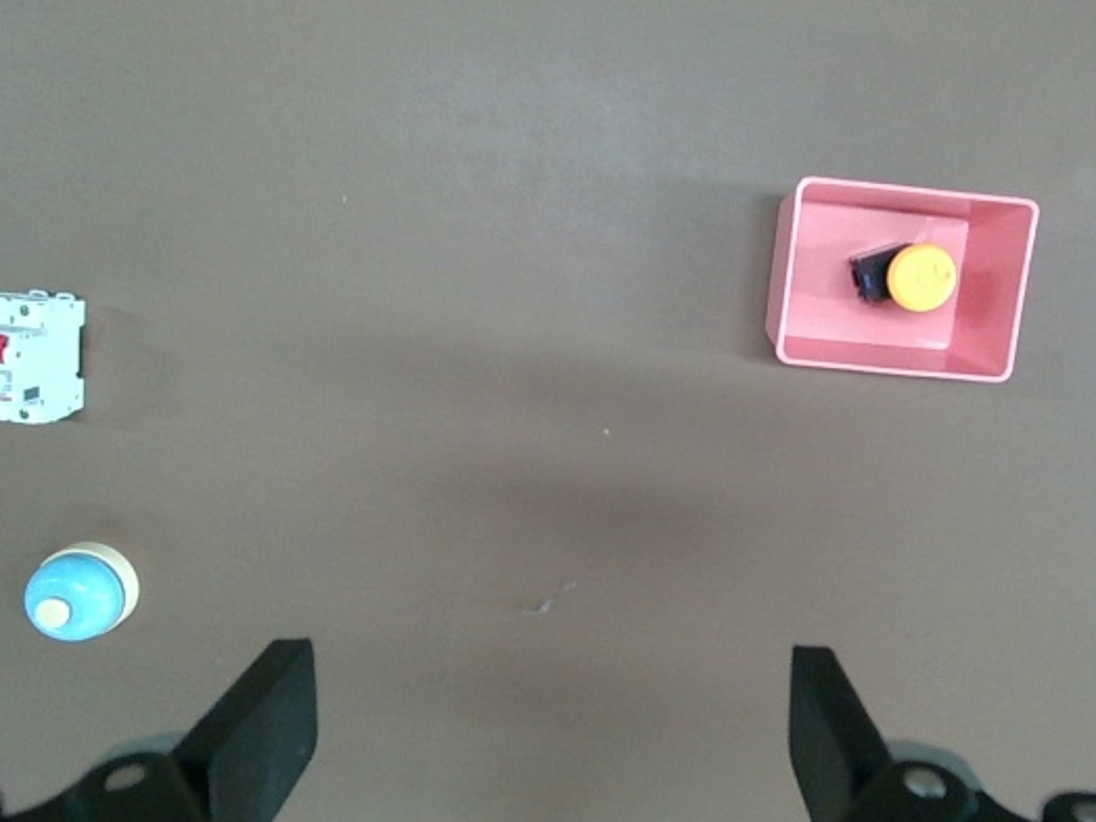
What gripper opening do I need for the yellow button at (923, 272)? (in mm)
40 millimetres
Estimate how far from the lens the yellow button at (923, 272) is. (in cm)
45.8 centimetres
